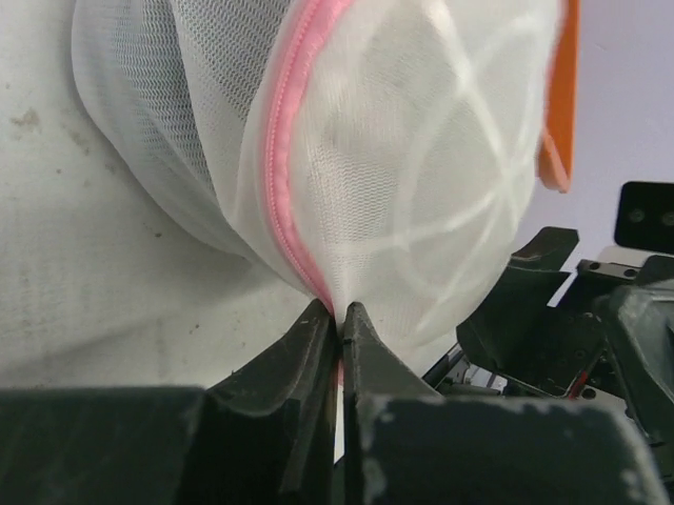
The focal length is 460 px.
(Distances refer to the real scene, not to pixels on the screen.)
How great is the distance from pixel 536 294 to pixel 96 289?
0.210 meters

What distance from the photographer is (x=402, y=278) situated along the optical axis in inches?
5.98

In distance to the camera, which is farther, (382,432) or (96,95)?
(96,95)

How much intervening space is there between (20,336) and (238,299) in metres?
0.098

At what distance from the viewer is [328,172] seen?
0.122 meters

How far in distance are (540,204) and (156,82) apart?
636 mm

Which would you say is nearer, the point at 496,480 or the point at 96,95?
the point at 496,480

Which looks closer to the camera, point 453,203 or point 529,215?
point 453,203

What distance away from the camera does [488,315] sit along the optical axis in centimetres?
22.0

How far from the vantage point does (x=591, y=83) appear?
0.612m

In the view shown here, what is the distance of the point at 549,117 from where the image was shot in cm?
57.2

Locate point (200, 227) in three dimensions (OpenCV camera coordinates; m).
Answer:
(-0.056, -0.010, 0.191)

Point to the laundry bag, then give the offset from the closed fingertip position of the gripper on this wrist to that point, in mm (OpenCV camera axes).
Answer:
(385,158), offset (13, -46, -17)

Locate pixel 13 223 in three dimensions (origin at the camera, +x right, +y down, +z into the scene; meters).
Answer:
(-0.102, -0.009, 0.147)

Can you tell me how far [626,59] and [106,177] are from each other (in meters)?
0.668

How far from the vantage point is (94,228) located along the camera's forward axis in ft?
0.552

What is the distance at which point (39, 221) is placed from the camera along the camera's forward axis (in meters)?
0.153

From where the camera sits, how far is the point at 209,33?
0.117 metres
